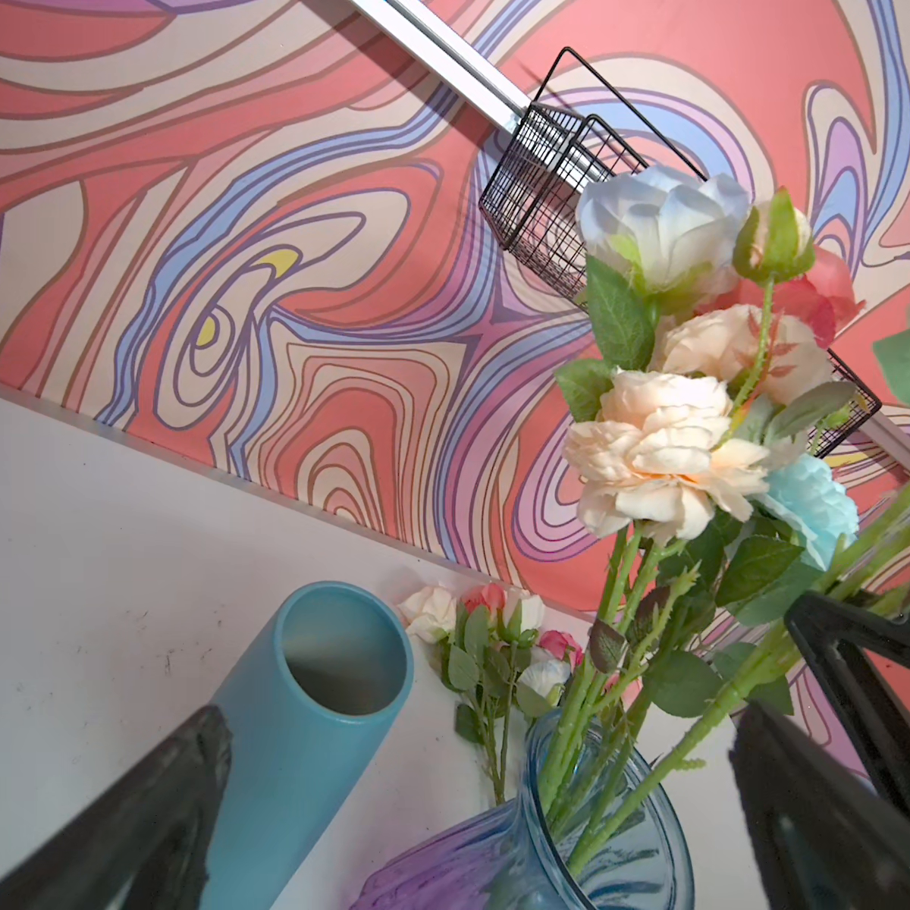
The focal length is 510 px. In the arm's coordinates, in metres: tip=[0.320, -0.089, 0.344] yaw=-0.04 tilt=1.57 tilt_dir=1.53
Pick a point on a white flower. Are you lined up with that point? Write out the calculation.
White flower: pixel (657, 472)
Where the gripper would land if lowered vertically: below the image
Offset right in the image ≈ 0.061 m
Offset up in the image ≈ 0.105 m
Image right, in the arm's axes = (cos(yaw), sin(yaw)) = (cos(-0.04), sin(-0.04)) = (0.999, -0.040)
Image up, in the arm's axes = (-sin(yaw), cos(yaw)) = (0.040, 0.999)
Move = offset right × image right + offset up × image up = 0.061 × (0.999, -0.040) + 0.105 × (0.040, 0.999) = (0.065, 0.102) m
Target = tip + move = (0.320, -0.089) + (0.065, 0.102) = (0.385, 0.013) m
Length of the move = √(0.065² + 0.102²) = 0.121 m
Lined up (within 0.02 m)? 0.121 ≥ 0.02, so no
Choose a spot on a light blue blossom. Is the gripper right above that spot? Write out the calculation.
Light blue blossom: pixel (808, 500)
Where the gripper would land if lowered vertically: below the image
Offset right in the image ≈ 0.166 m
Offset up in the image ≈ 0.152 m
Image right, in the arm's axes = (cos(yaw), sin(yaw)) = (cos(-0.04), sin(-0.04)) = (0.999, -0.040)
Image up, in the arm's axes = (-sin(yaw), cos(yaw)) = (0.040, 0.999)
Move = offset right × image right + offset up × image up = 0.166 × (0.999, -0.040) + 0.152 × (0.040, 0.999) = (0.172, 0.145) m
Target = tip + move = (0.320, -0.089) + (0.172, 0.145) = (0.492, 0.056) m
Length of the move = √(0.172² + 0.145²) = 0.225 m
Lined up (within 0.02 m)? 0.225 ≥ 0.02, so no
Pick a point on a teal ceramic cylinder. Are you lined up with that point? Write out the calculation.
Teal ceramic cylinder: pixel (308, 753)
Where the gripper would land if lowered vertically: below the image
Offset right in the image ≈ 0.007 m
Offset up in the image ≈ 0.075 m
Image right, in the arm's axes = (cos(yaw), sin(yaw)) = (cos(-0.04), sin(-0.04)) = (0.999, -0.040)
Image up, in the arm's axes = (-sin(yaw), cos(yaw)) = (0.040, 0.999)
Move = offset right × image right + offset up × image up = 0.007 × (0.999, -0.040) + 0.075 × (0.040, 0.999) = (0.010, 0.075) m
Target = tip + move = (0.320, -0.089) + (0.010, 0.075) = (0.330, -0.014) m
Length of the move = √(0.010² + 0.075²) = 0.076 m
Lined up (within 0.02 m)? 0.076 ≥ 0.02, so no
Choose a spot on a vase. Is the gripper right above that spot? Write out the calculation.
Vase: pixel (490, 864)
Where the gripper would land if lowered vertically: below the image
Offset right in the image ≈ 0.126 m
Offset up in the image ≈ 0.083 m
Image right, in the arm's axes = (cos(yaw), sin(yaw)) = (cos(-0.04), sin(-0.04)) = (0.999, -0.040)
Image up, in the arm's axes = (-sin(yaw), cos(yaw)) = (0.040, 0.999)
Move = offset right × image right + offset up × image up = 0.126 × (0.999, -0.040) + 0.083 × (0.040, 0.999) = (0.129, 0.078) m
Target = tip + move = (0.320, -0.089) + (0.129, 0.078) = (0.449, -0.011) m
Length of the move = √(0.129² + 0.078²) = 0.151 m
Lined up (within 0.02 m)? 0.151 ≥ 0.02, so no
